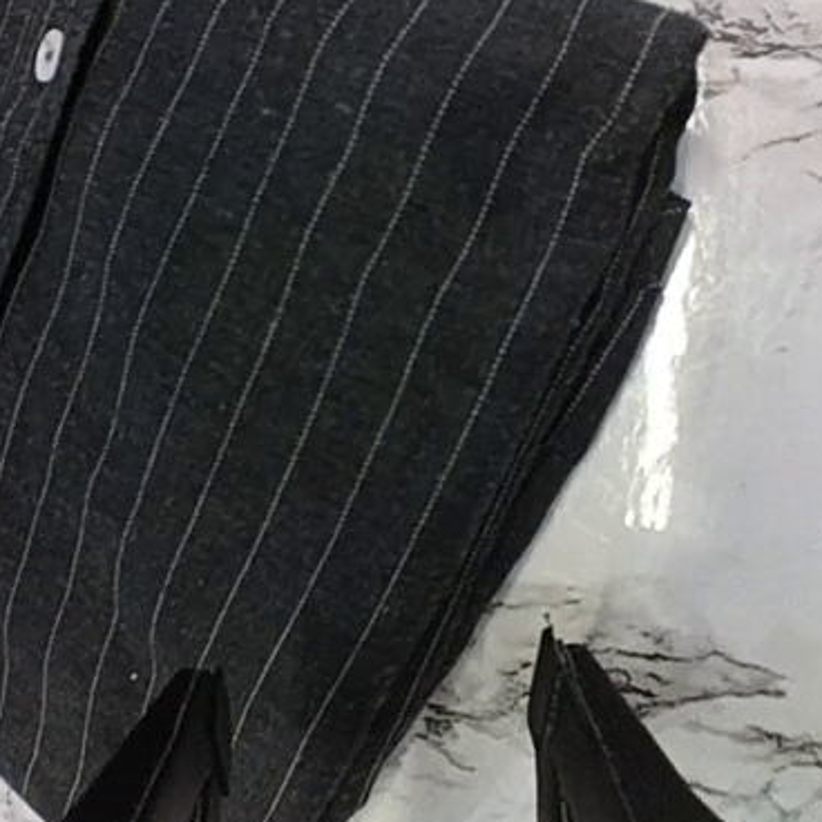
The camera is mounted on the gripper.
Which of the gripper's sides, right or left, faces the white button seen at (50,50) from the wrist camera's view?
left
Pushing it away from the image centre, which direction does the white button seen at (50,50) go: left or right?
left
